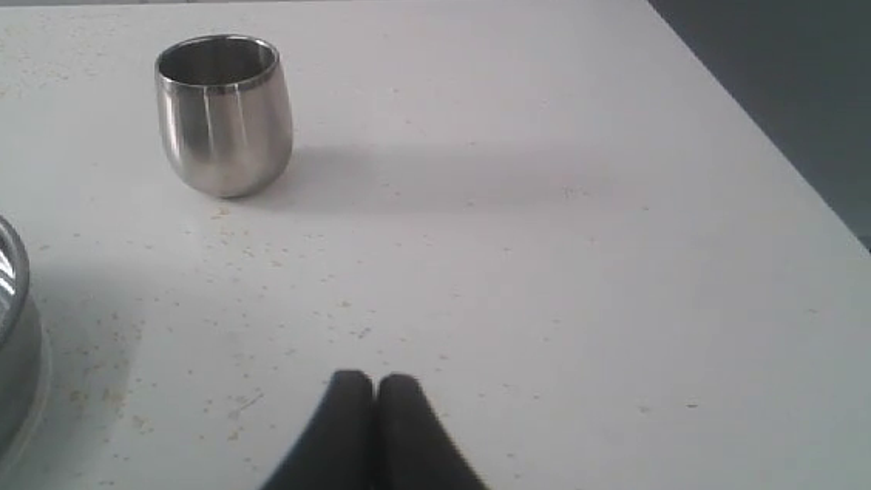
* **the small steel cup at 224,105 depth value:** 16 inches
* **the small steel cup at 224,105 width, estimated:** 3 inches
